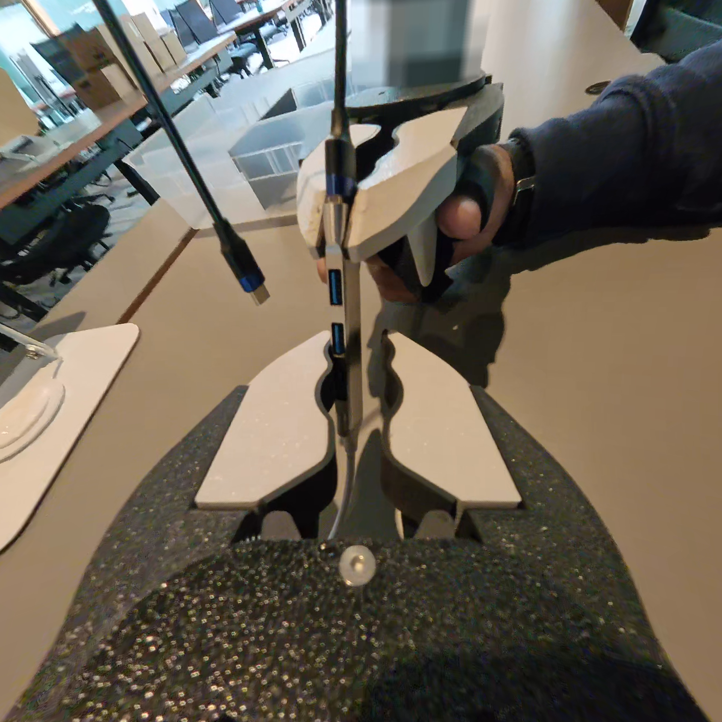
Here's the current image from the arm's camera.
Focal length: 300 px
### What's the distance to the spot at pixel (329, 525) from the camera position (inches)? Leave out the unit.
6.8

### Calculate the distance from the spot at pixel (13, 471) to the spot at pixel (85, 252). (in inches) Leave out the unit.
77.1

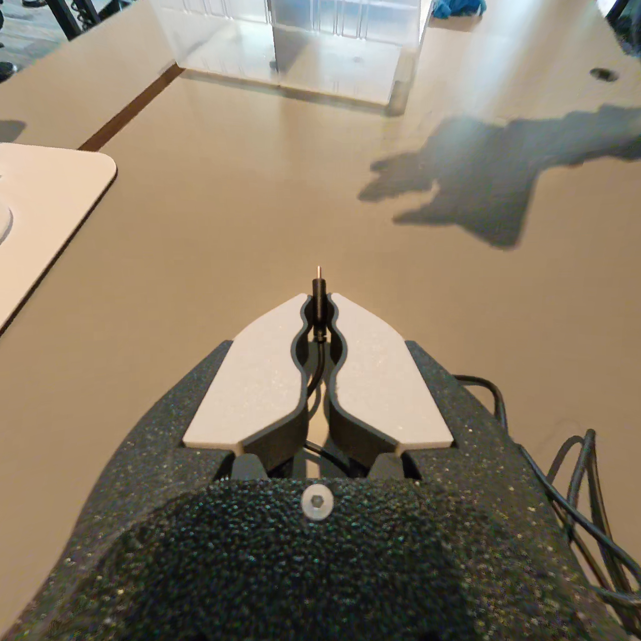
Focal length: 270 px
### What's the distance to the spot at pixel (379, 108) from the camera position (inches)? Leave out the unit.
12.0

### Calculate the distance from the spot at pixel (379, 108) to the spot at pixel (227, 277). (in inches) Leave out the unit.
10.7

